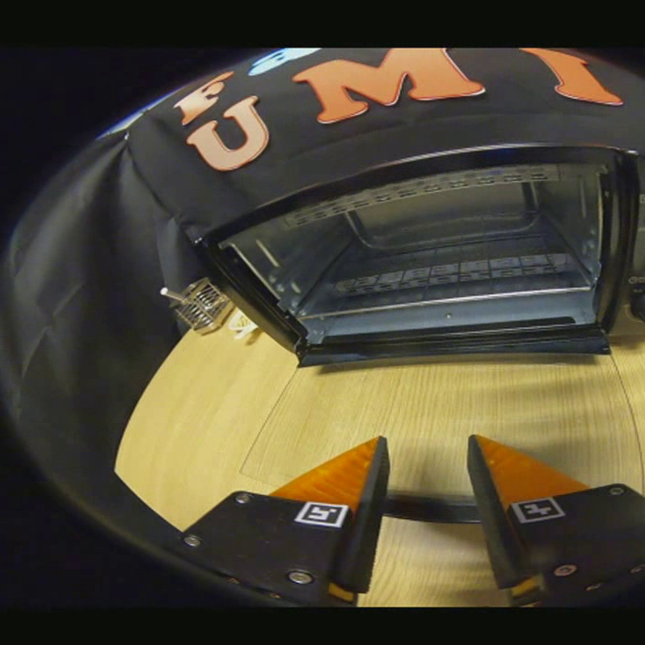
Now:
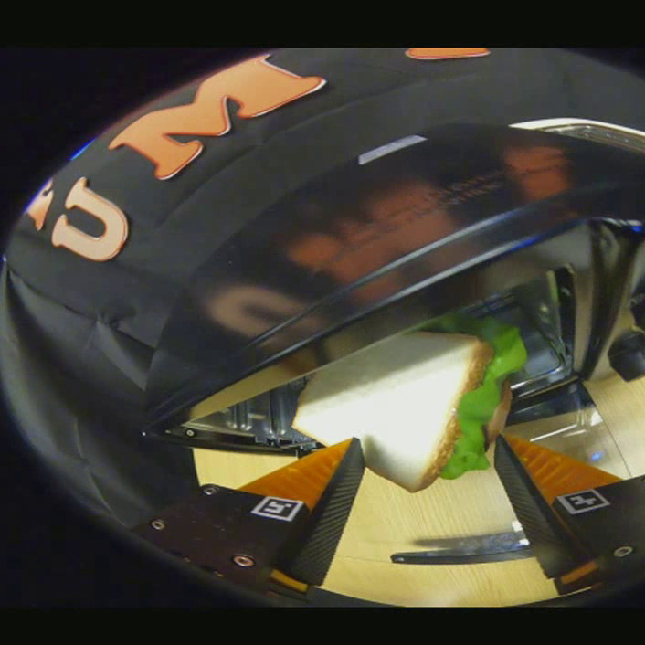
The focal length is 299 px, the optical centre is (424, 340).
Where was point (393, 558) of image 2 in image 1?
hidden
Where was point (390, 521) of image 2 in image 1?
[358, 430]
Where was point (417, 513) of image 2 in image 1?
[392, 427]
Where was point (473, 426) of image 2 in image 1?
moved
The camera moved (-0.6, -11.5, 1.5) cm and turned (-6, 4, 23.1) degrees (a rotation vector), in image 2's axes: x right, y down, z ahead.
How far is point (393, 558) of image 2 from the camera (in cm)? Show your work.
Match in image 1: hidden, so can't triangulate
Depth by eye ≈ 21.1 cm
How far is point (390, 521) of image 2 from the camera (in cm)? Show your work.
Match in image 1: (358, 430)
Lens distortion: too large to triangulate
Depth by eye ≈ 23.4 cm
